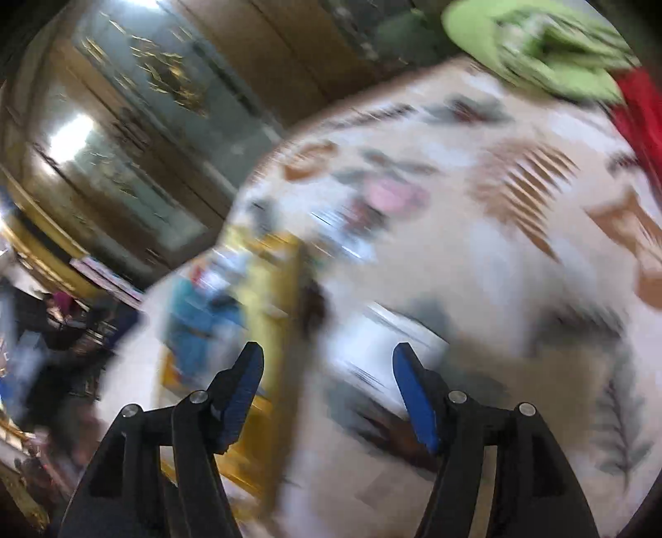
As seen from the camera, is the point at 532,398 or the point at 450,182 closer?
the point at 532,398

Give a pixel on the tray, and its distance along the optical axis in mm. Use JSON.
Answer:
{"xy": [273, 306], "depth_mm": 219}

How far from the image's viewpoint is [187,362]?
7.95 inches

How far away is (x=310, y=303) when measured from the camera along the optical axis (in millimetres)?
256

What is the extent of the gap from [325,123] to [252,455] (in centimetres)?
59.5

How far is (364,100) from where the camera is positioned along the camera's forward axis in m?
0.483

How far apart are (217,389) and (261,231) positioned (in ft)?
1.036

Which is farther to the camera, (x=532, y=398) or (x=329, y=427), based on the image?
(x=329, y=427)

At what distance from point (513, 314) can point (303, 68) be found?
1.010 m

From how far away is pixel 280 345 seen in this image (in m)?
0.209

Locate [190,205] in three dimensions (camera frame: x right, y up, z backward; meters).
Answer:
(-0.804, 0.433, -1.295)

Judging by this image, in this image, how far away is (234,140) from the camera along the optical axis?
979mm

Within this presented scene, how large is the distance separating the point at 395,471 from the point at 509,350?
0.115 meters

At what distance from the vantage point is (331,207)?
1.024ft

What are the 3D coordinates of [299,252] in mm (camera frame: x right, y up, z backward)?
(-30, 29, -266)

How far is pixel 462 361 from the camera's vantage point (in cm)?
15.6

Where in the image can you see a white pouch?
(389,344)

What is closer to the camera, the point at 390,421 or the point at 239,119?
the point at 390,421

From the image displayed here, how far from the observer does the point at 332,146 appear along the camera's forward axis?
1.321ft
